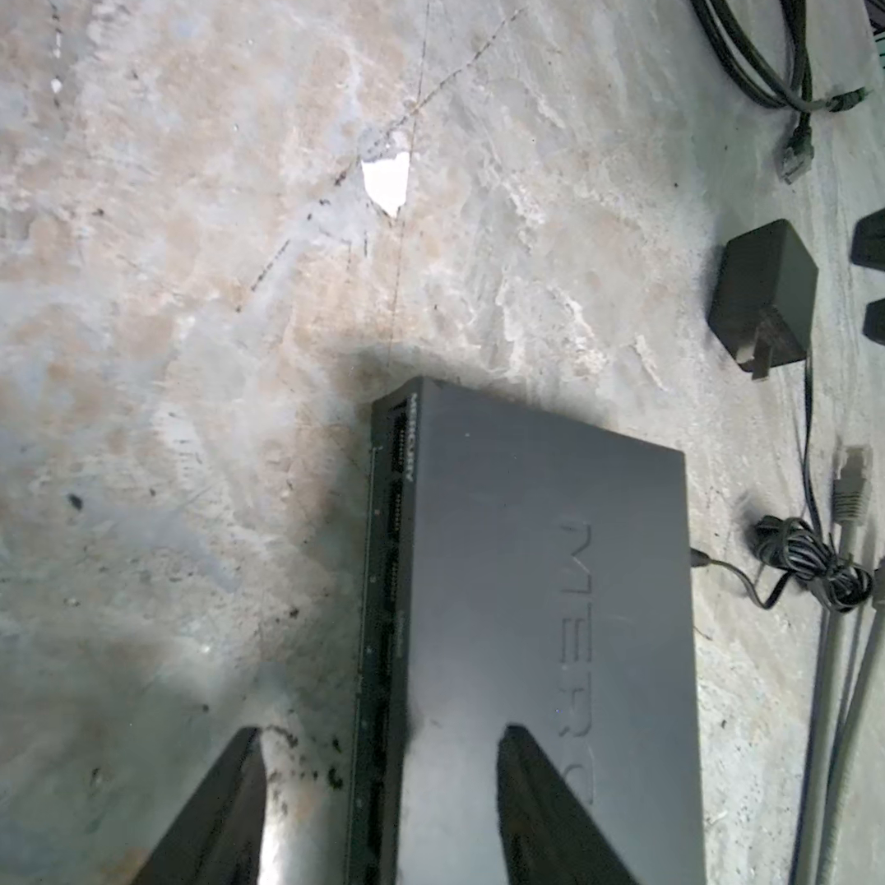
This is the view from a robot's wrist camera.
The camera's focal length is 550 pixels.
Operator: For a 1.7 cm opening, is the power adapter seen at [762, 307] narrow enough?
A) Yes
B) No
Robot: B
